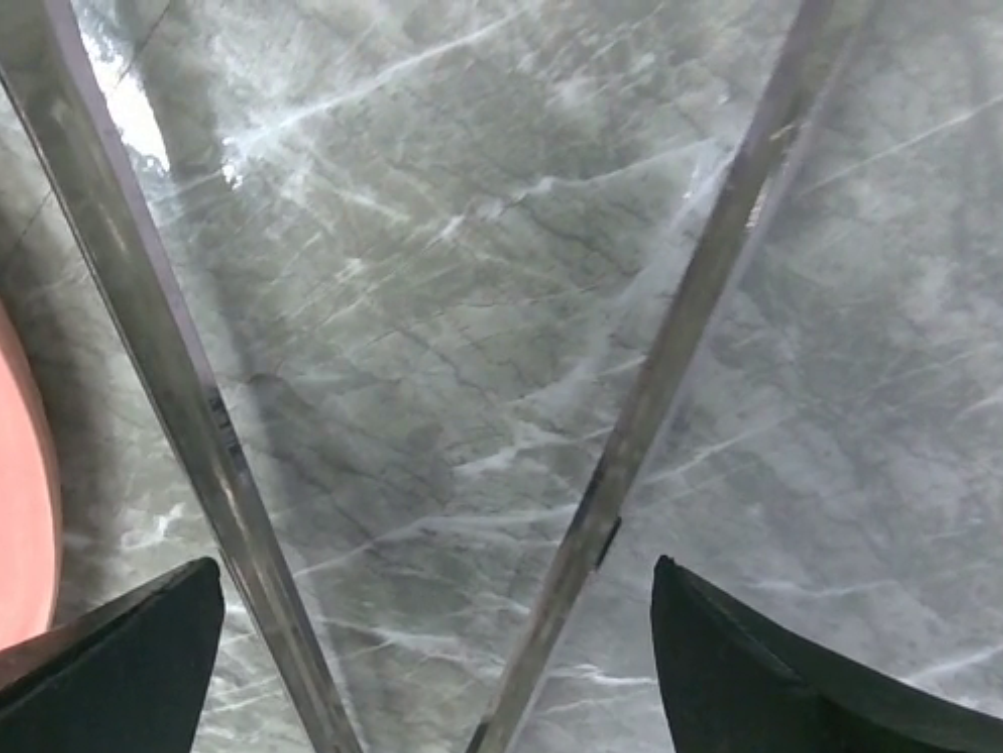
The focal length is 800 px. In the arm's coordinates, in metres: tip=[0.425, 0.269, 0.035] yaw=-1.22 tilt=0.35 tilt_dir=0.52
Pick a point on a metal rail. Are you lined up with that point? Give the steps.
Metal rail: pixel (33, 45)
Where the gripper would land: (439, 526)
Error right in the image ~ -0.062 m
Error up in the image ~ 0.088 m
Image right, in the arm's axes = (cos(yaw), sin(yaw)) = (cos(-1.22), sin(-1.22)) = (0.344, -0.939)
Image up, in the arm's axes = (-sin(yaw), cos(yaw)) = (0.939, 0.344)
Move = error right * image right + error up * image up = -0.062 * (0.344, -0.939) + 0.088 * (0.939, 0.344) = (0.061, 0.088) m
New position = tip + move = (0.425, 0.269) + (0.061, 0.088) = (0.486, 0.357) m
Length of the move = sqrt(0.061**2 + 0.088**2) = 0.107 m
Lined up (within 0.02 m)? 0.107 >= 0.02, so no
